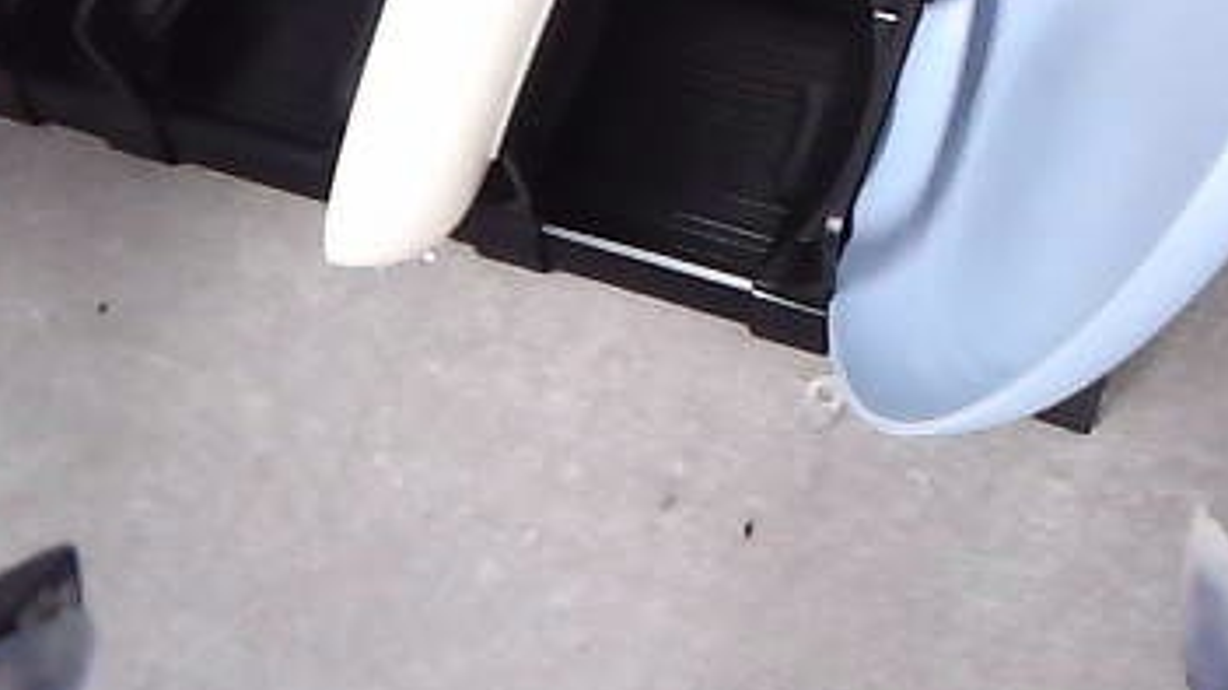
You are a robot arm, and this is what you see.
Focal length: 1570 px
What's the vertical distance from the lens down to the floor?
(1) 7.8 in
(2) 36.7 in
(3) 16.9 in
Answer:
3
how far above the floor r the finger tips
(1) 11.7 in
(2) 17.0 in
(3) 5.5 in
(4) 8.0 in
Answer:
1
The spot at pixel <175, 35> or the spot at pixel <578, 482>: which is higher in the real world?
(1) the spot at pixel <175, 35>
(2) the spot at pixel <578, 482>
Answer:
1
